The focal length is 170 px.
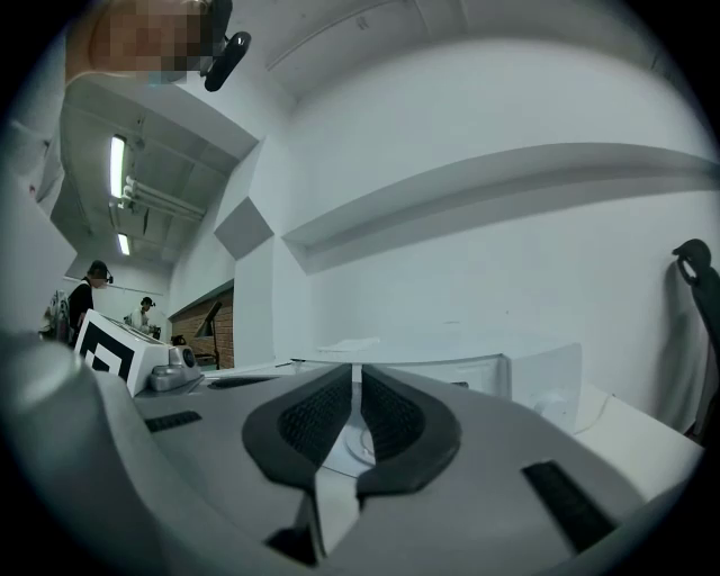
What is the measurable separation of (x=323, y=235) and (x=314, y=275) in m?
0.190

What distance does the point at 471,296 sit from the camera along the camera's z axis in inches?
18.85

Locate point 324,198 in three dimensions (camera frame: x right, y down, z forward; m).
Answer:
(-0.138, -0.333, 0.620)

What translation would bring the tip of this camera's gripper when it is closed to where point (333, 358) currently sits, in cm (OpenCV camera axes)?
(-4.2, 8.8, 19.5)

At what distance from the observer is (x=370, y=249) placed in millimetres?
673

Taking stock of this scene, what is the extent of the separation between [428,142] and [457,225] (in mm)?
304

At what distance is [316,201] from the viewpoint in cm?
63.8

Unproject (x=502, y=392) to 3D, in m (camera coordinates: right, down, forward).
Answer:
(0.171, 0.131, 0.147)

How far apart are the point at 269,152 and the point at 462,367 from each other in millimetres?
1157

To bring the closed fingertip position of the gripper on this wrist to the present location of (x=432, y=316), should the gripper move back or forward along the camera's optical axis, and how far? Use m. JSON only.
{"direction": "forward", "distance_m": 0.420}

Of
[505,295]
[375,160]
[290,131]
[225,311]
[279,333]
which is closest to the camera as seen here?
[505,295]

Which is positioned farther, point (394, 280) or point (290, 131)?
point (290, 131)

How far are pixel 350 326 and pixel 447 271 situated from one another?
1.354 ft

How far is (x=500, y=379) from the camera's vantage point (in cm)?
15.5

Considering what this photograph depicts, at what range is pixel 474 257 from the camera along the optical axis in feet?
1.609

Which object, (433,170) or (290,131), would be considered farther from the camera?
(290,131)

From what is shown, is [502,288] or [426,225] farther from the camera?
[426,225]

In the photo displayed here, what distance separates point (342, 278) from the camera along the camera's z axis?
714 mm

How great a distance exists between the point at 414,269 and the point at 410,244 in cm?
9.6

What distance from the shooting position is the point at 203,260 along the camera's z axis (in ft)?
4.893

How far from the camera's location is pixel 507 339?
404 millimetres

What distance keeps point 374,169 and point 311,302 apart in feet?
2.019

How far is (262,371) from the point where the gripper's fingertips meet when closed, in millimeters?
225

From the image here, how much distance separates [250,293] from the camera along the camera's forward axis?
28.31 inches

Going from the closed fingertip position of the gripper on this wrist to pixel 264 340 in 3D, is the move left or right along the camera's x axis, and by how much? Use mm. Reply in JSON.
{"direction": "left", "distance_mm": 375}

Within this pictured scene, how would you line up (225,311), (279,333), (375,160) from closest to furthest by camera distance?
(375,160) → (279,333) → (225,311)

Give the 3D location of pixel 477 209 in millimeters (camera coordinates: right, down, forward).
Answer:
(415, -259, 500)
